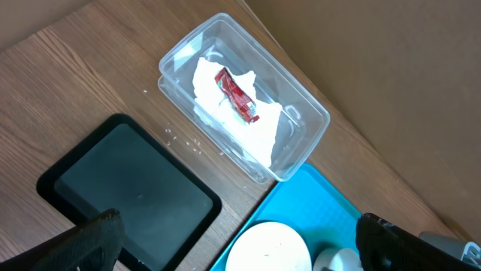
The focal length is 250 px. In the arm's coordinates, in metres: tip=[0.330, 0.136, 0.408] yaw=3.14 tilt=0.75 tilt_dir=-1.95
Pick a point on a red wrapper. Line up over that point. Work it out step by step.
Red wrapper: at (243, 102)
Where the gripper would land: (171, 197)
Gap right in the image ~ 0.134 m
Gap up in the image ~ 0.201 m
Image right, in the arm's axes = (cos(yaw), sin(yaw)) = (cos(3.14), sin(3.14)) = (-1.000, 0.002)
Image up, in the arm's axes = (-sin(yaw), cos(yaw)) = (-0.002, -1.000)
Move = gap right * image right + gap up * image up = 0.134 * (-1.000, 0.002) + 0.201 * (-0.002, -1.000) = (-0.134, -0.201) m
New position = tip + move = (0.330, 0.136) + (-0.134, -0.201) = (0.196, -0.065) m
Length of the move = sqrt((-0.134)**2 + (-0.201)**2) = 0.242 m
Lined up already (within 0.02 m)? 0.242 >= 0.02, so no
